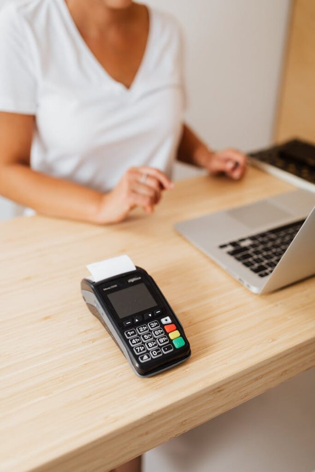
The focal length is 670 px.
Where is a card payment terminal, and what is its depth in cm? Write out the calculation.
Pixel: (135, 315)
Edges: (97, 262), (172, 367)
Size in pixels = sqrt((172 - 97)^2 + (367 - 262)^2) = 129 px
True size: about 16.1 cm
Depth = focal length * true size / size in pixels = 670 * 16.1 / 129 = 83.6 cm
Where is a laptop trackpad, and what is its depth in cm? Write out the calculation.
Pixel: (258, 215)
Edges: (228, 215), (289, 214)
Size in pixels = sqrt((289 - 228)^2 + (215 - 214)^2) = 61 px
True size: about 10.1 cm
Depth = focal length * true size / size in pixels = 670 * 10.1 / 61 = 110.9 cm
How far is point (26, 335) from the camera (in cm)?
85.7
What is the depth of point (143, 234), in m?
1.059
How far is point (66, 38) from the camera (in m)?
1.144
